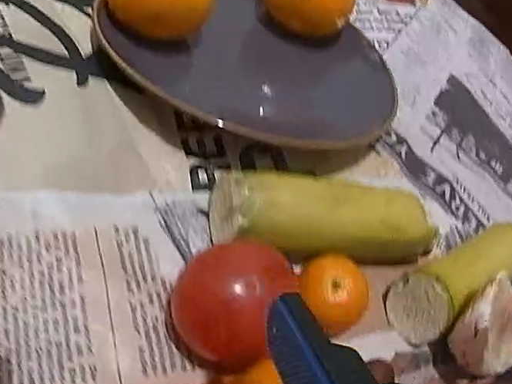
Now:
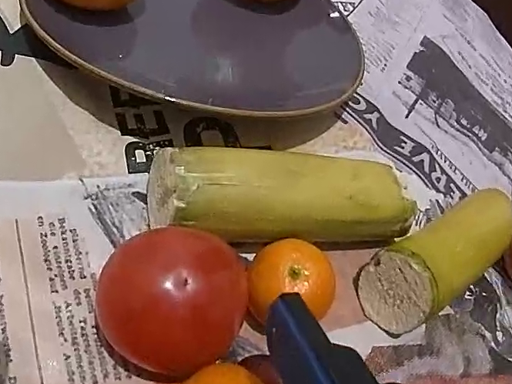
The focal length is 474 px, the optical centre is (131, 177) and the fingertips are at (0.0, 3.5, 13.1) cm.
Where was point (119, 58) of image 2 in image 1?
[181, 86]
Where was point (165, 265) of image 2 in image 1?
[233, 273]
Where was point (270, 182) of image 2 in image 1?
[317, 205]
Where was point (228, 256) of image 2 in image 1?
[285, 267]
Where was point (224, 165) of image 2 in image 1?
[280, 188]
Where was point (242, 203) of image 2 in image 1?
[293, 222]
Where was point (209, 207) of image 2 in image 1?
[267, 225]
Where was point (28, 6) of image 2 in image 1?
[102, 32]
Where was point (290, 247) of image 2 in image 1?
[332, 263]
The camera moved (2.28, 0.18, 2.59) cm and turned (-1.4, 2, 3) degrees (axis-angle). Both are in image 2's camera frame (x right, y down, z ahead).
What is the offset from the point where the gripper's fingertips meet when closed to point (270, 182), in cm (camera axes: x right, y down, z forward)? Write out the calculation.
Same point in image 1: (317, 205)
Lens distortion: too large to triangulate
Depth ~ 17.0 cm
Right of the camera = (x - centre x) * depth / focal length = (270 - 131) * 17.0 / 474 = 5.0 cm
Down from the camera = (y - centre y) * depth / focal length = (182 - 177) * 17.0 / 474 = 0.2 cm
Offset = (right, down, depth) - fingertips = (5.0, 0.2, 17.0) - (0.0, 3.5, 13.1) = (5.0, -3.3, 3.9) cm
Between the fingers? no
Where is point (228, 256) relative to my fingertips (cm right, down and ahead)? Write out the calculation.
Same point in image 1: (285, 267)
Lens distortion: too large to triangulate
Depth ~ 14.5 cm
Right of the camera = (x - centre x) * depth / focal length = (228 - 131) * 14.5 / 474 = 3.0 cm
Down from the camera = (y - centre y) * depth / focal length = (256 - 177) * 14.5 / 474 = 2.4 cm
Offset = (right, down, depth) - fingertips = (3.0, 2.4, 14.5) - (0.0, 3.5, 13.1) = (3.0, -1.1, 1.4) cm
Between the fingers? no
